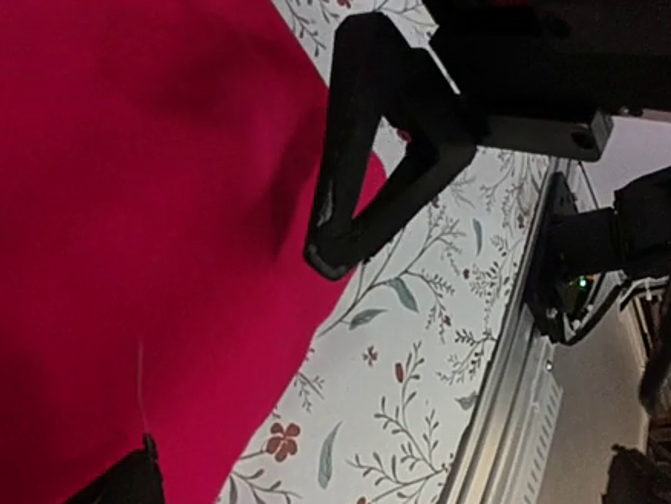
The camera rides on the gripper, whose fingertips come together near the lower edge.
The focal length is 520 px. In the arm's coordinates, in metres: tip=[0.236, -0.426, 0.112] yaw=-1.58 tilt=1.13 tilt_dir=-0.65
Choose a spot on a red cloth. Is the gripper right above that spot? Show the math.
Red cloth: pixel (114, 104)
Spot straight below the gripper: (163, 447)
Error right in the picture ≈ -0.035 m
Error up in the picture ≈ 0.108 m
Picture right, in the arm's axes = (cos(yaw), sin(yaw)) = (cos(-1.58), sin(-1.58)) = (-0.009, -1.000)
Picture up, in the arm's axes = (-sin(yaw), cos(yaw)) = (1.000, -0.009)
Move = error right × picture right + error up × picture up = -0.035 × (-0.009, -1.000) + 0.108 × (1.000, -0.009) = (0.108, 0.034) m
Goal = tip + move = (0.236, -0.426) + (0.108, 0.034) = (0.344, -0.392) m
Length of the move = √(0.108² + 0.034²) = 0.113 m
Lined up (within 0.02 m)? 0.113 ≥ 0.02, so no
